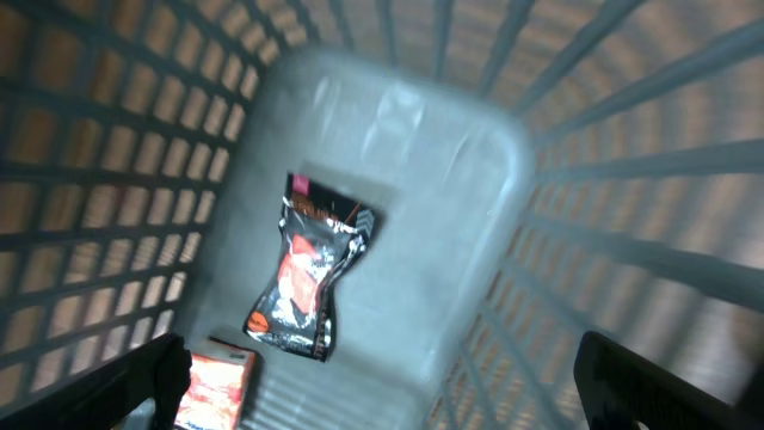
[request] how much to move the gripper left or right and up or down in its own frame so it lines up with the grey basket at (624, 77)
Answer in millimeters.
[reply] right: 103 mm and up: 53 mm
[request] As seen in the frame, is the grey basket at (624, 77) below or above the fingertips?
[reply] above
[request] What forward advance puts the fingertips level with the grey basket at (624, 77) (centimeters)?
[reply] approximately 10.1 cm
